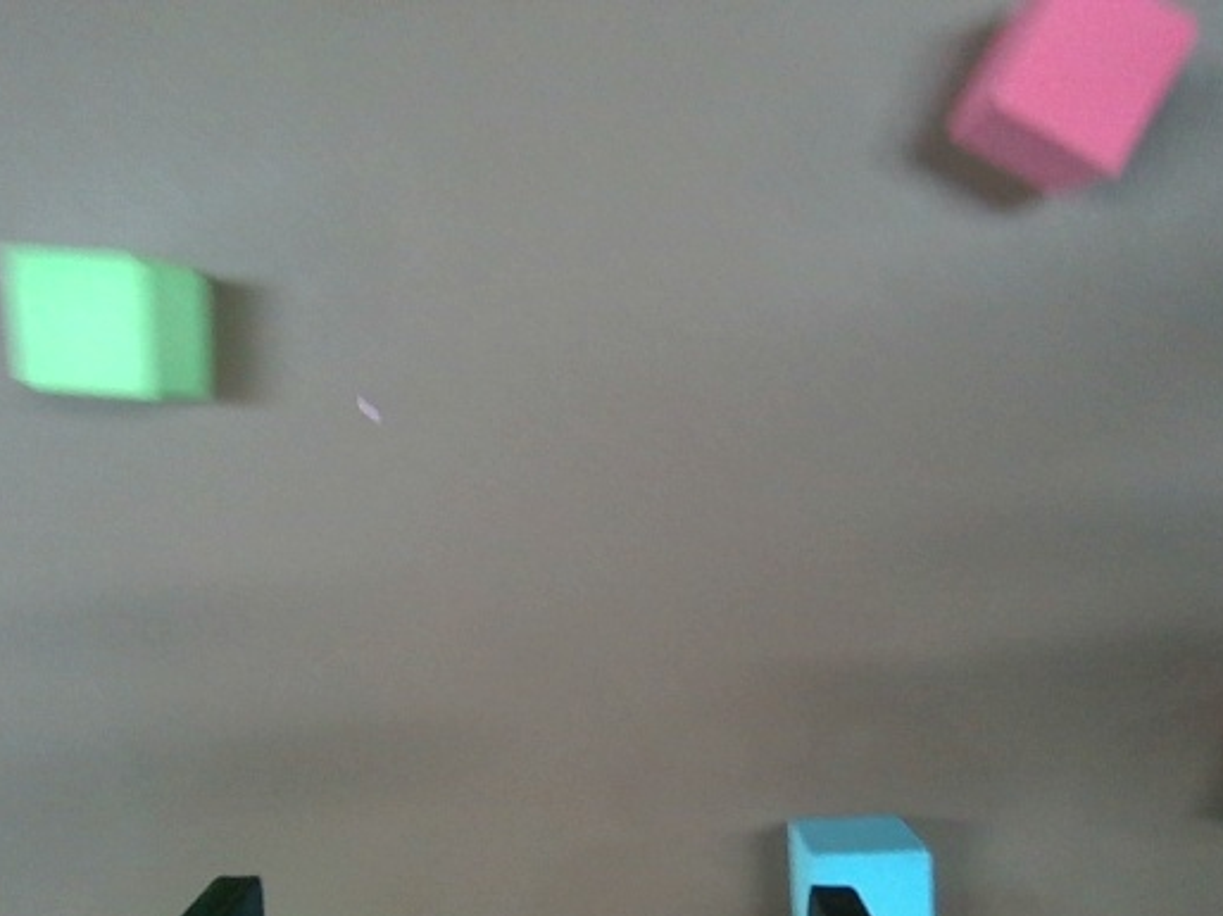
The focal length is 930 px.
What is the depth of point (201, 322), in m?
0.45
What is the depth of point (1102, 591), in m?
0.47
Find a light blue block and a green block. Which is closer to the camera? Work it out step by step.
Light blue block: pixel (869, 855), depth ~ 44.9 cm
Green block: pixel (103, 322), depth ~ 40.0 cm
Depths: 40.0 < 44.9
Closer: green block
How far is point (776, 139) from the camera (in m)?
0.43
